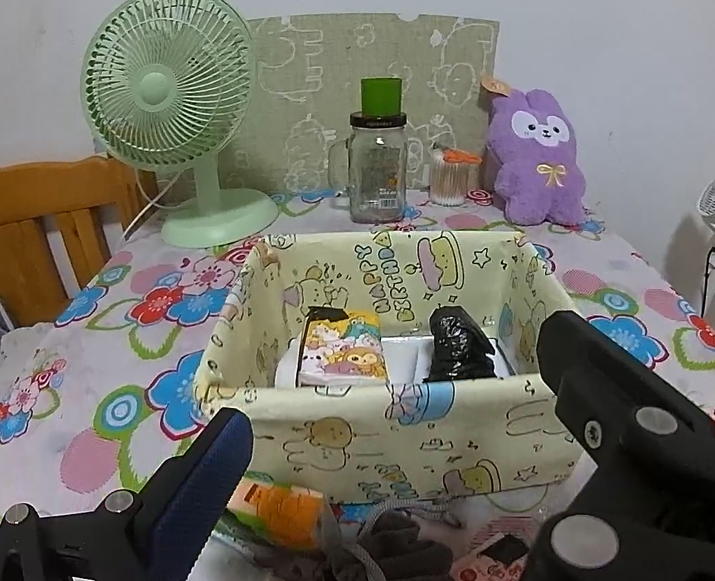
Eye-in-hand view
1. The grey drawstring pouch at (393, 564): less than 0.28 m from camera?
yes
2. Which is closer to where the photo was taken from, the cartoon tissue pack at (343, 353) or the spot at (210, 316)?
cartoon tissue pack at (343, 353)
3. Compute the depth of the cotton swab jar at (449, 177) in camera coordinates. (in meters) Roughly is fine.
0.58
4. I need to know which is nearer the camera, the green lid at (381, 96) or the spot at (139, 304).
spot at (139, 304)
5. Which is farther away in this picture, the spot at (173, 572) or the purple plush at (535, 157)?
purple plush at (535, 157)
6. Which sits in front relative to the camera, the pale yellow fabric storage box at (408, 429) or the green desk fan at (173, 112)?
pale yellow fabric storage box
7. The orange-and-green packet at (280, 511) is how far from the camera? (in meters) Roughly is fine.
0.17
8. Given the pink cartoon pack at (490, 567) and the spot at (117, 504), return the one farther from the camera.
pink cartoon pack at (490, 567)
